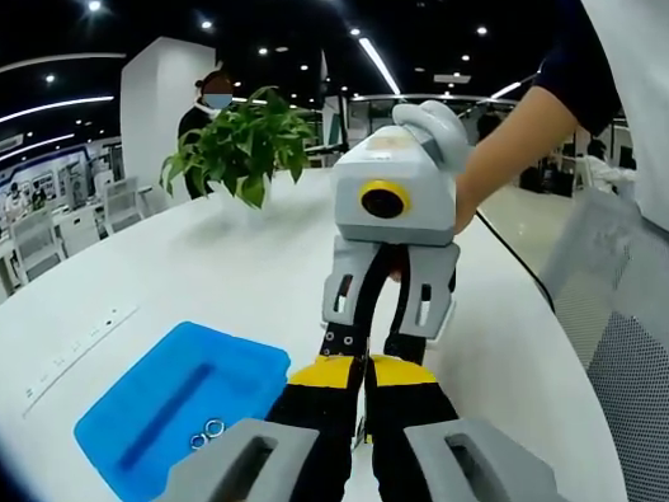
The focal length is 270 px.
measured depth of the surface at x=310, y=347 = 259 mm
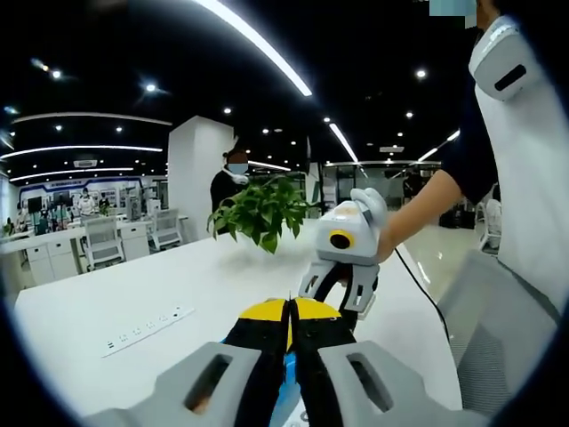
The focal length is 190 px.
measured depth of the surface at x=209, y=325 = 334 mm
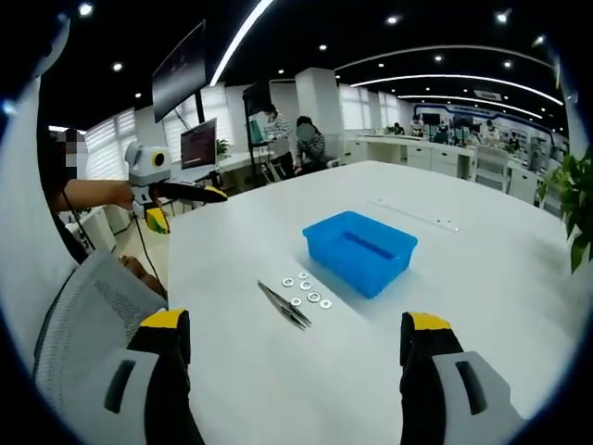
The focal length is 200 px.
measured depth of the surface at x=150, y=187 = 260 mm
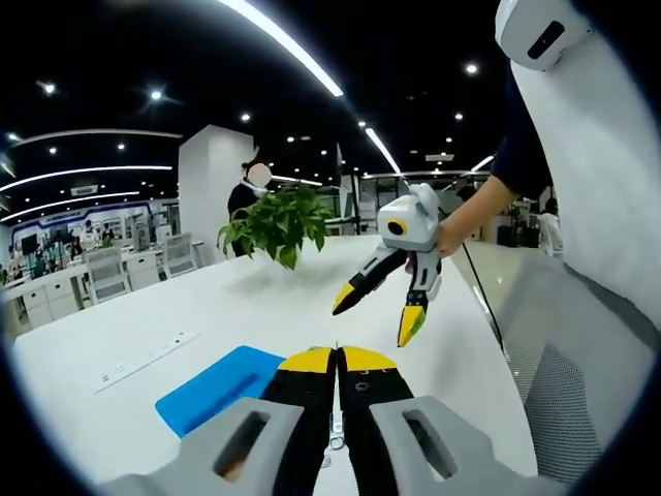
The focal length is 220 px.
measured depth of the surface at x=156, y=191 = 4118 mm
